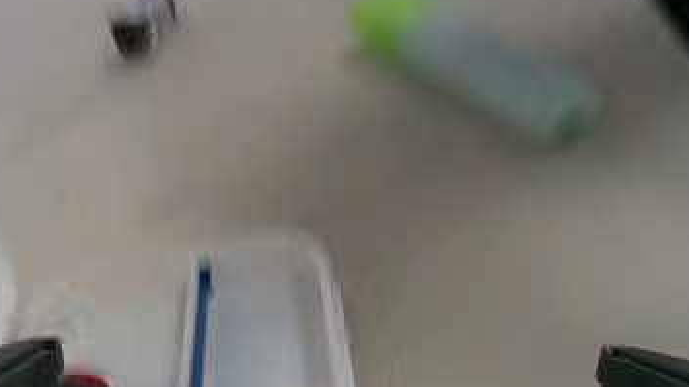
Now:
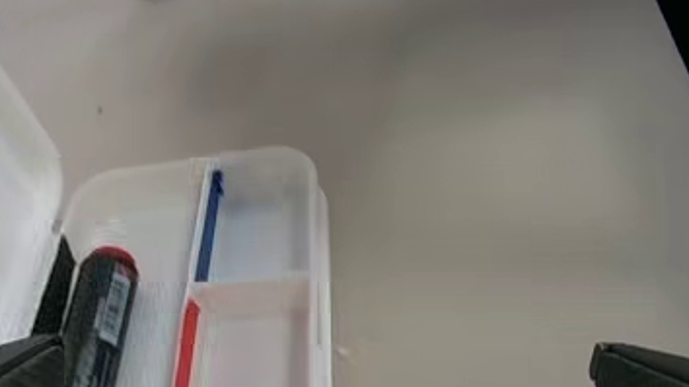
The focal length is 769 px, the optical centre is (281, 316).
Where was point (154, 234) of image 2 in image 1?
[132, 351]
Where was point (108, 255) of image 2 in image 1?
[74, 386]
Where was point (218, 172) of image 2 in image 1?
[207, 266]
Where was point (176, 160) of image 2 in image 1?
[152, 254]
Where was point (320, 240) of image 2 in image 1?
[339, 352]
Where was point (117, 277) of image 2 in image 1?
out of view
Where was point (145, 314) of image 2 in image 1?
out of view
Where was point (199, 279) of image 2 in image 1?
out of view
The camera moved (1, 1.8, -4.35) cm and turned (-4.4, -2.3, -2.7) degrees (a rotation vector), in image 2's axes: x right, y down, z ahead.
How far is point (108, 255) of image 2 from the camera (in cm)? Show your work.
In image 1: (74, 386)
Lens distortion: small
Without the rotation = (74, 386) rotated by (4.4, 2.3, 2.7) degrees = (106, 317)
Shift in y = 317 - 255 = 62 px
Pixels from centre = 317 - 316 = 1 px
Depth = (focal length * move down - pixels from centre * move ahead) / shift = (769 * 1.8 - 1 * (-4.35)) / 62 = (1384.2 - (-4.35)) / 62 = 1388.55 / 62 = 22.4 cm
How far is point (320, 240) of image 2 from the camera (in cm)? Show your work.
In image 1: (339, 352)
Lens distortion: small
Without the rotation = (339, 352) rotated by (4.4, 2.3, 2.7) degrees = (370, 296)
Shift in y = 296 - 240 = 56 px
Pixels from centre = 296 - 316 = -20 px
Depth = (focal length * move down - pixels from centre * move ahead) / shift = (769 * 1.8 - (-20) * (-4.35)) / 56 = (1384.2 - 87) / 56 = 1297.2 / 56 = 23.2 cm
